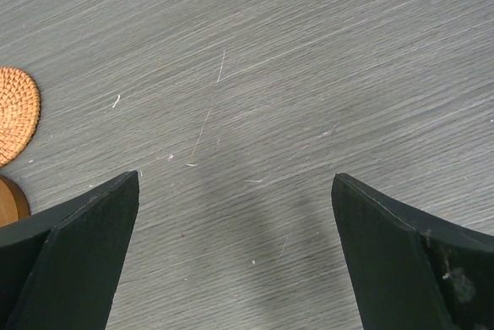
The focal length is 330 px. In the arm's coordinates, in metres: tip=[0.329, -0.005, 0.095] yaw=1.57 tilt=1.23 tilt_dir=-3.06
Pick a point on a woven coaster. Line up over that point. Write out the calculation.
Woven coaster: pixel (5, 93)
Spot straight below the gripper: (262, 206)
Error right in the picture ≈ -0.230 m
Error up in the picture ≈ 0.106 m
Picture right, in the arm's axes = (cos(yaw), sin(yaw)) = (cos(1.57), sin(1.57)) = (0.001, 1.000)
Picture up, in the arm's axes = (-sin(yaw), cos(yaw)) = (-1.000, 0.001)
Move = error right × picture right + error up × picture up = -0.230 × (0.001, 1.000) + 0.106 × (-1.000, 0.001) = (-0.106, -0.230) m
Target = tip + move = (0.329, -0.005) + (-0.106, -0.230) = (0.223, -0.235) m
Length of the move = √((-0.106)² + (-0.230)²) = 0.253 m
Lined up already (within 0.02 m)? 0.253 ≥ 0.02, so no
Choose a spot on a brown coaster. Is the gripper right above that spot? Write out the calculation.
Brown coaster: pixel (0, 203)
Spot straight below the gripper: (262, 206)
Error right in the picture ≈ -0.205 m
Error up in the picture ≈ 0.007 m
Picture right, in the arm's axes = (cos(yaw), sin(yaw)) = (cos(1.57), sin(1.57)) = (0.001, 1.000)
Picture up, in the arm's axes = (-sin(yaw), cos(yaw)) = (-1.000, 0.001)
Move = error right × picture right + error up × picture up = -0.205 × (0.001, 1.000) + 0.007 × (-1.000, 0.001) = (-0.007, -0.205) m
Target = tip + move = (0.329, -0.005) + (-0.007, -0.205) = (0.322, -0.210) m
Length of the move = √((-0.007)² + (-0.205)²) = 0.205 m
Lined up (within 0.02 m)? 0.205 ≥ 0.02, so no
